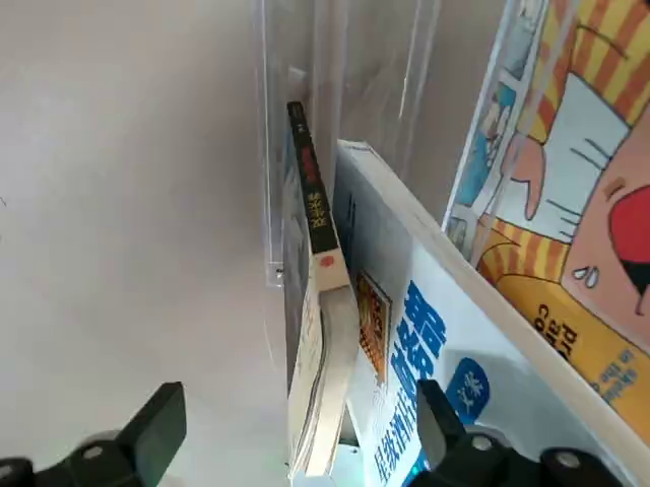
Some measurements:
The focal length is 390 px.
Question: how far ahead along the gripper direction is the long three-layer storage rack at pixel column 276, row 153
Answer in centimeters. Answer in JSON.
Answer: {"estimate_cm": 19.3}

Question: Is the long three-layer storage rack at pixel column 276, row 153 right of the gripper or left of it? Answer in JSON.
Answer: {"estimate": "left"}

